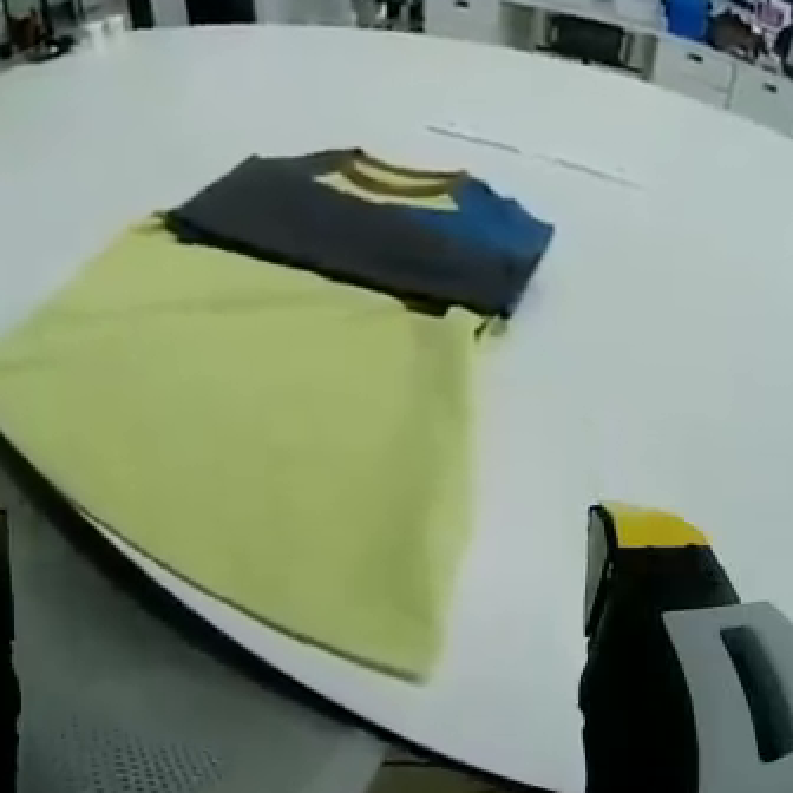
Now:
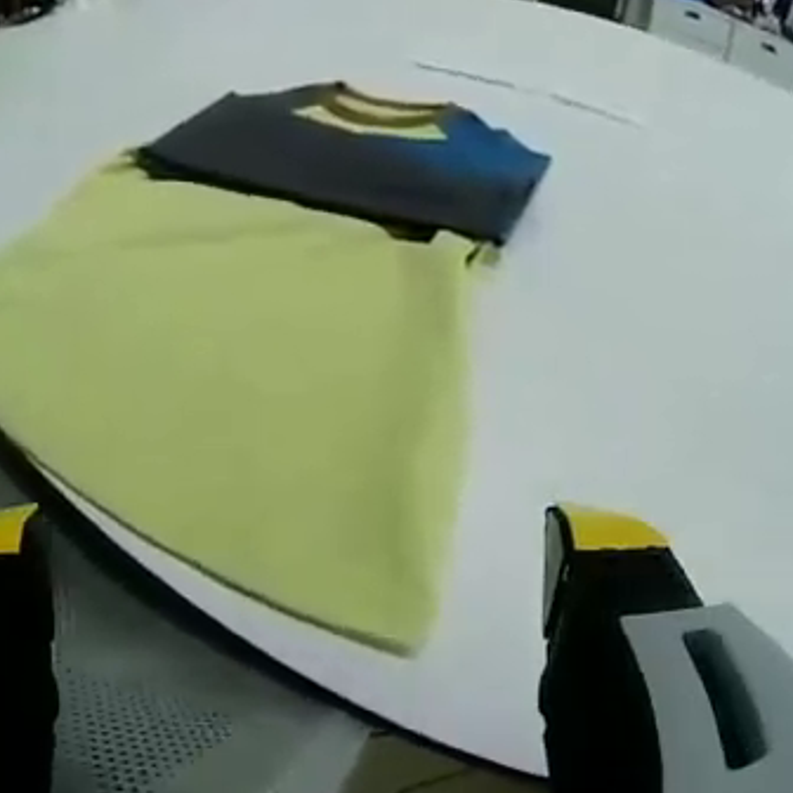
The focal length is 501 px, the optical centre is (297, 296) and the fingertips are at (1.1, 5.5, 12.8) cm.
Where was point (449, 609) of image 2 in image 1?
[457, 646]
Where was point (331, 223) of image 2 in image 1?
[350, 294]
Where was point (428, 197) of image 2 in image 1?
[440, 270]
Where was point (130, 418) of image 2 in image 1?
[169, 473]
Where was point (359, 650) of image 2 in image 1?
[375, 677]
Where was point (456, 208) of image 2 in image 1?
[466, 283]
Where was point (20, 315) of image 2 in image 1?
[59, 371]
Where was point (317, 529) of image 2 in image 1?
[338, 574]
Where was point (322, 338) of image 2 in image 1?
[343, 406]
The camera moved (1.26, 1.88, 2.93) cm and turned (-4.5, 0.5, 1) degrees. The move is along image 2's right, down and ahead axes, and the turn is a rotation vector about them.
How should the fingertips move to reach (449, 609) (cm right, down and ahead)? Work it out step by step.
In image 1: (457, 646)
Lens distortion: too large to triangulate
Depth by eye ≈ 16.0 cm
Right of the camera ≈ 5.9 cm
Down from the camera ≈ 12.2 cm
Offset = (right, down, depth) − fingertips = (5.9, 12.2, 16.0) − (1.1, 5.5, 12.8) = (4.8, 6.7, 3.2) cm
Would closing now pinch that exact spot? no
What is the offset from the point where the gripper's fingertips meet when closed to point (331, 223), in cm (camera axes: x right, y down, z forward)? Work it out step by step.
In image 1: (350, 294)
Lens distortion: small
With the camera's turn undone = (350, 294) rotated by (4.5, -0.5, -1) degrees = (345, 254)
Shift in y = 254 − 223 = 31 px
Pixels from centre = 254 − 296 = -42 px
Depth = (focal length × move down − pixels from centre × move ahead) ÷ shift = (501 × 1.88 − (-42) × 2.93) ÷ 31 = (941.88 − (-123.06)) ÷ 31 = 1064.94 ÷ 31 = 34.4 cm
Right of the camera = (x − centre x) × depth ÷ focal length = (331 − 297) × 34.4 ÷ 501 = 2.3 cm
Down from the camera = (y − centre y) × depth ÷ focal length = (223 − 296) × 34.4 ÷ 501 = -5.0 cm
Offset = (right, down, depth) − fingertips = (2.3, -5.0, 34.4) − (1.1, 5.5, 12.8) = (1.2, -10.5, 21.6) cm
Would closing now pinch that exact spot? no
